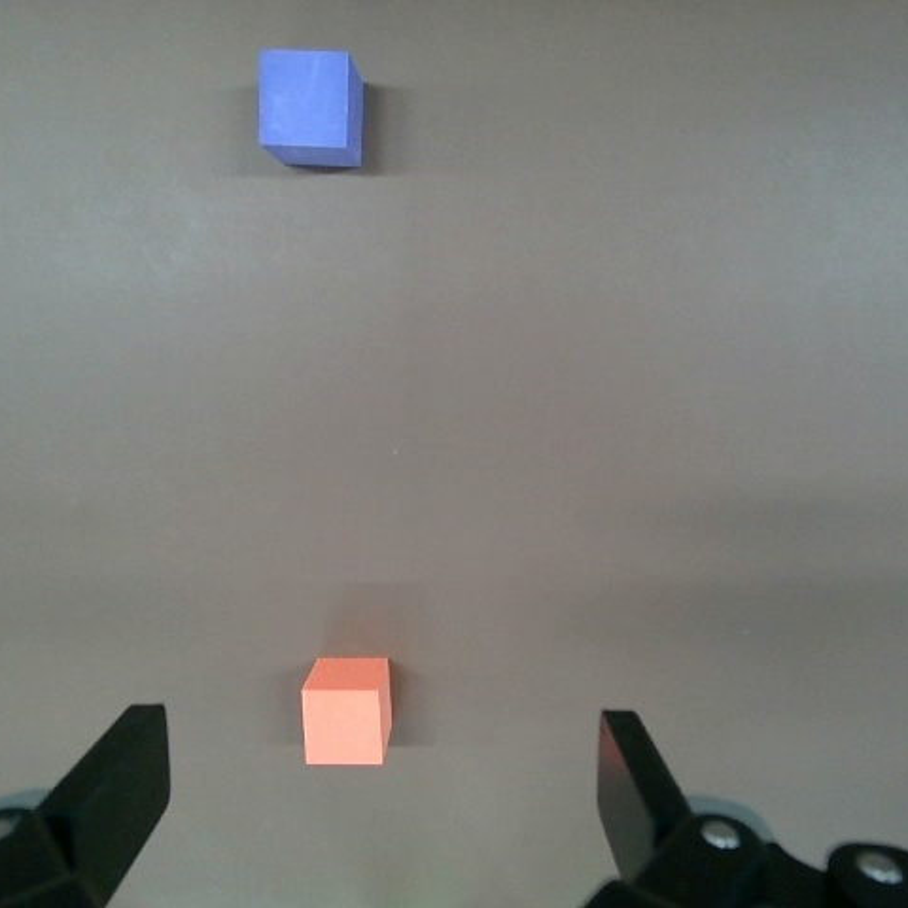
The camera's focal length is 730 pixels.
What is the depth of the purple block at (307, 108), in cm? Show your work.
Real size ≈ 7.4 cm
Endpoints: (258, 108), (364, 108)
Apparent size = 364 - 258 = 106 px
Depth = focal length * real size / apparent size = 730 * 7.4 / 106 = 51.0 cm
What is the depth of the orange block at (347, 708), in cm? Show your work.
Real size ≈ 8.4 cm
Endpoints: (347, 657), (347, 765)
Apparent size = 765 - 657 = 108 px
Depth = focal length * real size / apparent size = 730 * 8.4 / 108 = 56.8 cm
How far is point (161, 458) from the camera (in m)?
0.592
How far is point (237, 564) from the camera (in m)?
0.605
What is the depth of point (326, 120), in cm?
48.4
